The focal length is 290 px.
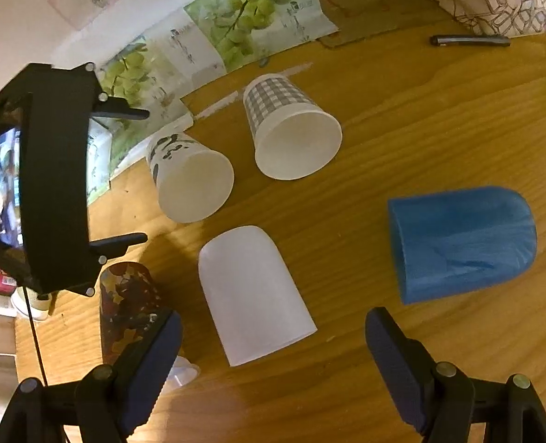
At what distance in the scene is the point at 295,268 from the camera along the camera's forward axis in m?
0.233

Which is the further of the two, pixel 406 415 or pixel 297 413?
pixel 297 413

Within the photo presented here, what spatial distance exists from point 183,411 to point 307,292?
0.173m

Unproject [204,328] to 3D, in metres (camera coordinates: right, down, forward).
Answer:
(-0.062, 0.097, 0.244)

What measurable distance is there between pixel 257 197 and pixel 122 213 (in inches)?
7.51

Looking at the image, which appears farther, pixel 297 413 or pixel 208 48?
pixel 208 48

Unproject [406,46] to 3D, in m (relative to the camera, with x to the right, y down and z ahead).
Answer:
(0.152, -0.205, 0.261)

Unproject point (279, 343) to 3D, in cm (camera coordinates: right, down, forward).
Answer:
(0.4, 7.5, 16.6)

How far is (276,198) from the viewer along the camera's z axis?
10.18 inches

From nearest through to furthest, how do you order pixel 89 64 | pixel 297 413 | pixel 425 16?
pixel 89 64
pixel 297 413
pixel 425 16

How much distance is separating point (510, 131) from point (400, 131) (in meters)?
0.117

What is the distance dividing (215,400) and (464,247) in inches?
9.22

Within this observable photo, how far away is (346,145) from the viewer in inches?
9.85

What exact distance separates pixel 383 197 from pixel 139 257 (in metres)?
0.261

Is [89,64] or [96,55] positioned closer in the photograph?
[89,64]

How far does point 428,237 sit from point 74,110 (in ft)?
0.627

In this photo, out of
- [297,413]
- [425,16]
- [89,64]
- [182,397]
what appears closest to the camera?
[89,64]

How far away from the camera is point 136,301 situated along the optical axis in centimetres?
21.7

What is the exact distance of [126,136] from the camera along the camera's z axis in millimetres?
382

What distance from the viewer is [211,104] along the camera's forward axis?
1.085 ft

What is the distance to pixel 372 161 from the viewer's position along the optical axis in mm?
237

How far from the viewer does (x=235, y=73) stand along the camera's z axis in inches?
13.21

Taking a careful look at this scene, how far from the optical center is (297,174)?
0.822ft
